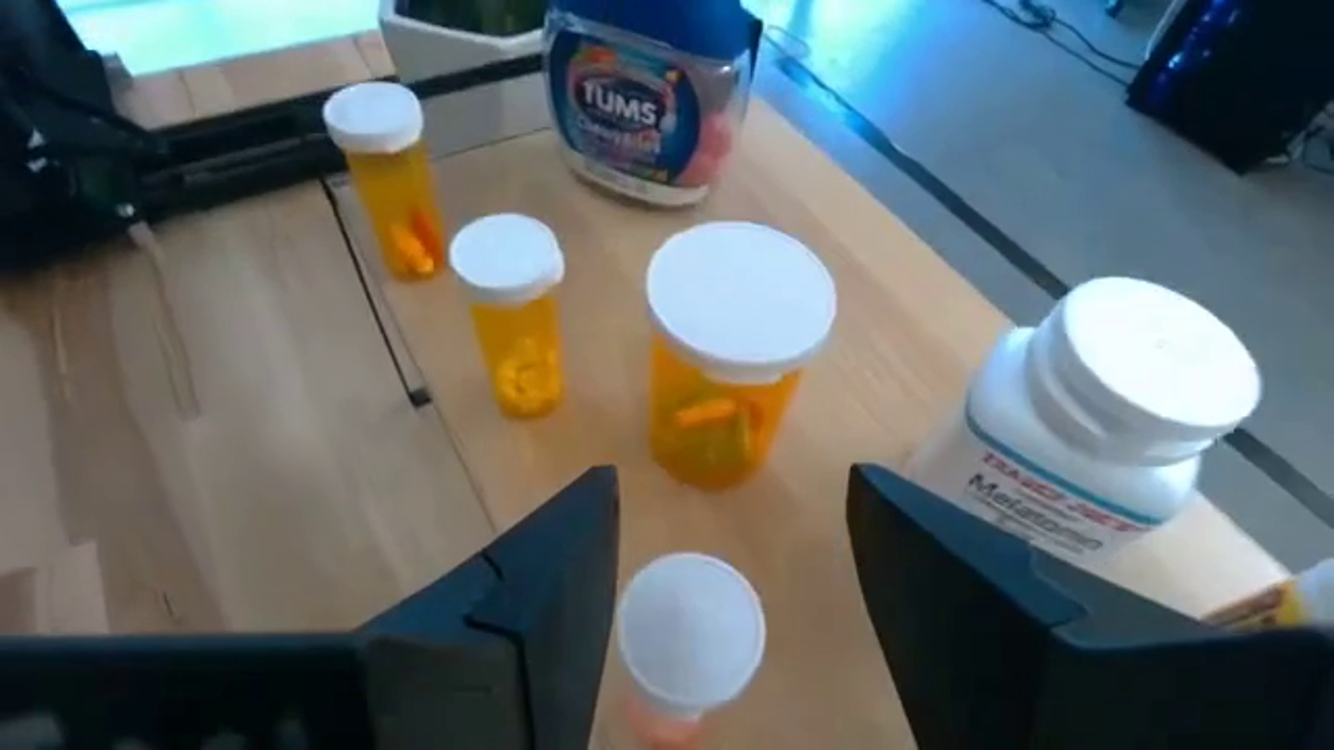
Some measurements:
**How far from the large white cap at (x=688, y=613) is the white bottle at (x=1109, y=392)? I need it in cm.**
9.1 cm

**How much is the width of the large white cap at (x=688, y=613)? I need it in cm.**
2.5 cm

